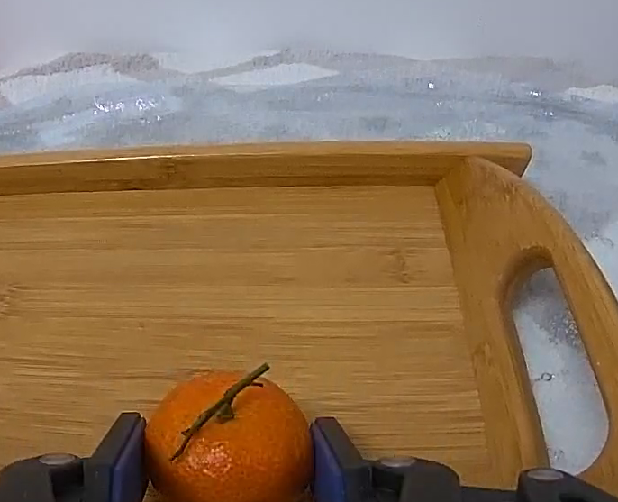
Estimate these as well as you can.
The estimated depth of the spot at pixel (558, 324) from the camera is 21.5 centimetres.
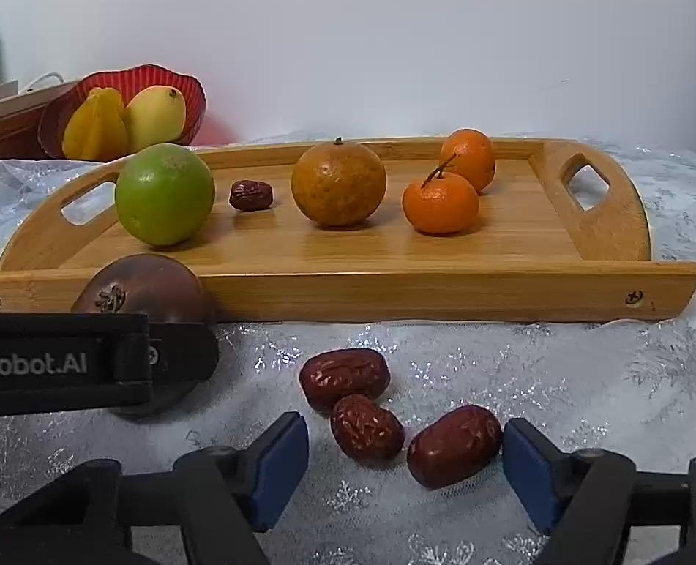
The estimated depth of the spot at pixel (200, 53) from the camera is 72.3 centimetres.
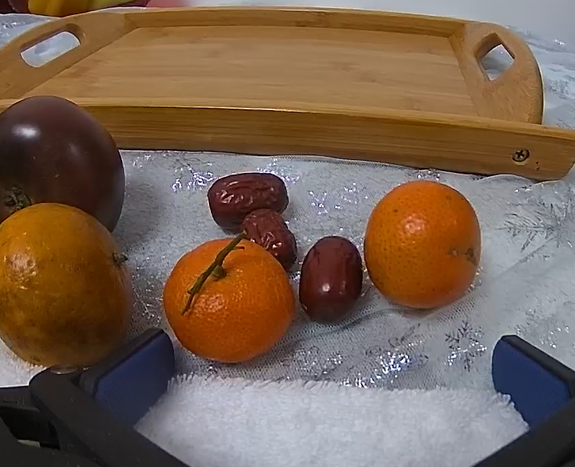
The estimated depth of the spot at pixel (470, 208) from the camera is 15.3 centimetres.
